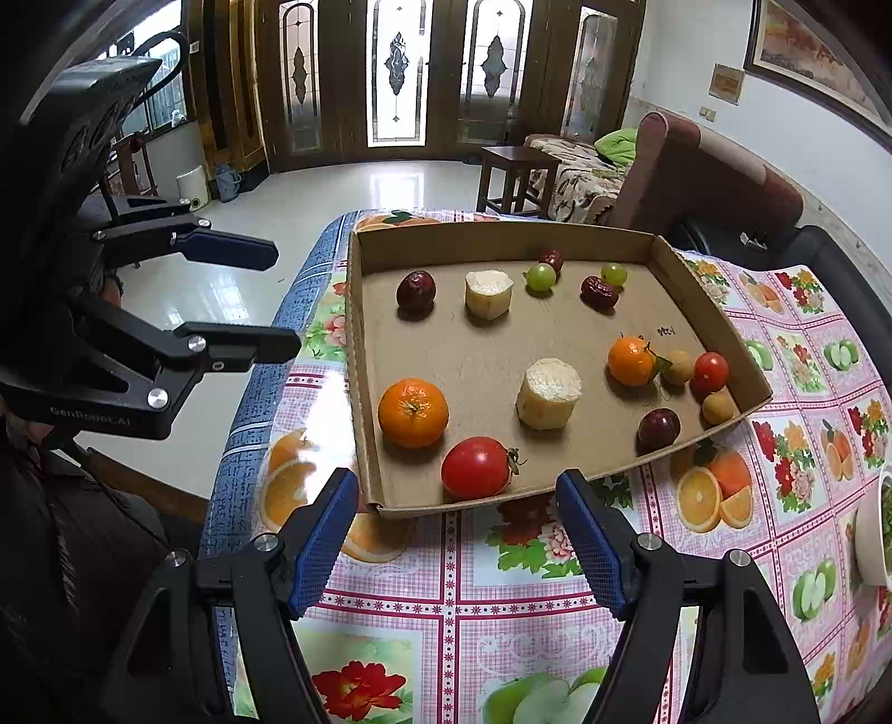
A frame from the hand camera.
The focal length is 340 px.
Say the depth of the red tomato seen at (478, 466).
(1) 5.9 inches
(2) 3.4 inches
(1) 5.9 inches
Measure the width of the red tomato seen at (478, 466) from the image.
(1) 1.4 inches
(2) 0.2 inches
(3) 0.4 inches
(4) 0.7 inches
(1) 1.4 inches
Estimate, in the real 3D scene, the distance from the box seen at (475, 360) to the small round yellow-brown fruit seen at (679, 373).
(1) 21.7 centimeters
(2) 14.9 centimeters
(2) 14.9 centimeters
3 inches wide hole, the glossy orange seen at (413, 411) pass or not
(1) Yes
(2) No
(1) Yes
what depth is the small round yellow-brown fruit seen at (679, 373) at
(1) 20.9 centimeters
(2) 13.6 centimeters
(1) 20.9 centimeters
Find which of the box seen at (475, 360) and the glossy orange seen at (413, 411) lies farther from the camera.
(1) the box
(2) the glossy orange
(1) the box
